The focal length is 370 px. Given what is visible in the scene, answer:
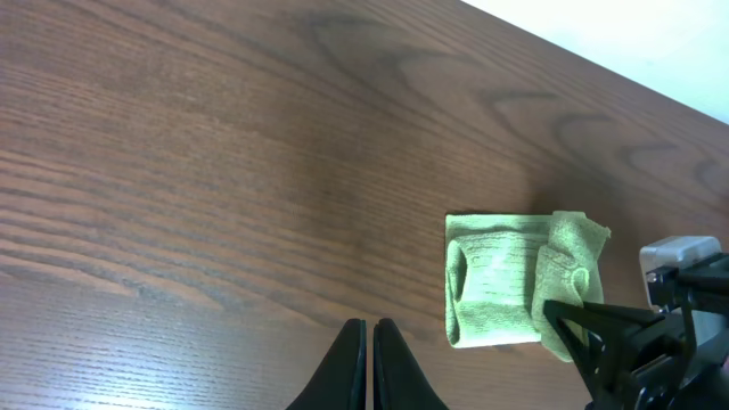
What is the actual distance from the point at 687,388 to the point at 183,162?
36.5cm

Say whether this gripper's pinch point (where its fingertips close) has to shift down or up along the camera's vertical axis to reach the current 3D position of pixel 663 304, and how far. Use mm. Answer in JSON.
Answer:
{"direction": "down", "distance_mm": 25}

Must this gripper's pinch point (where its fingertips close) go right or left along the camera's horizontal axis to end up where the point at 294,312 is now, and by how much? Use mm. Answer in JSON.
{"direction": "left", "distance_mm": 58}

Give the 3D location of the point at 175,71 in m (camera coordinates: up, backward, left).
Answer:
(0.108, -0.295, 0.153)

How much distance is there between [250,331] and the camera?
0.285 m

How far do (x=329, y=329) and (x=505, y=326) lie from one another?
168 mm

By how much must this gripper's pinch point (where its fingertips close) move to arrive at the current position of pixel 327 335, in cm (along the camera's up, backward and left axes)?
(-7.3, -20.9, 3.2)

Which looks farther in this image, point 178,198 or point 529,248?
point 529,248

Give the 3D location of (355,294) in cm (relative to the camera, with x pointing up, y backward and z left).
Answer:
(-7.6, -31.6, 0.9)

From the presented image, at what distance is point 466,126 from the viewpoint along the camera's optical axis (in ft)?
1.246

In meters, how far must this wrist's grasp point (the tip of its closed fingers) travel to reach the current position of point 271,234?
0.220

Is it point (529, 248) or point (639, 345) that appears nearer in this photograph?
point (639, 345)

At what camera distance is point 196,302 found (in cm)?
27.6

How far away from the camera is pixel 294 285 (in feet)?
0.988

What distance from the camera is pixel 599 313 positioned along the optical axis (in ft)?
0.885

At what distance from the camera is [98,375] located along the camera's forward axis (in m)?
0.250

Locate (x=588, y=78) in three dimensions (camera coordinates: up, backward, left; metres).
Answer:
(0.157, -0.451, -0.272)

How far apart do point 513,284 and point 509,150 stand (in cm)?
13.9

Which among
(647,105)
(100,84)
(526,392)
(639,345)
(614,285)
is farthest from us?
(647,105)

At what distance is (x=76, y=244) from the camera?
256 millimetres

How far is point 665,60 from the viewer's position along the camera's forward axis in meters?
0.451

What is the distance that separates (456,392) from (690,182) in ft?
1.410

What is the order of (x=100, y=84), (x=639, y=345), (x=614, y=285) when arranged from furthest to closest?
(x=614, y=285), (x=100, y=84), (x=639, y=345)

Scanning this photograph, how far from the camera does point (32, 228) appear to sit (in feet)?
0.818

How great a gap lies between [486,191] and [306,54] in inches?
8.63
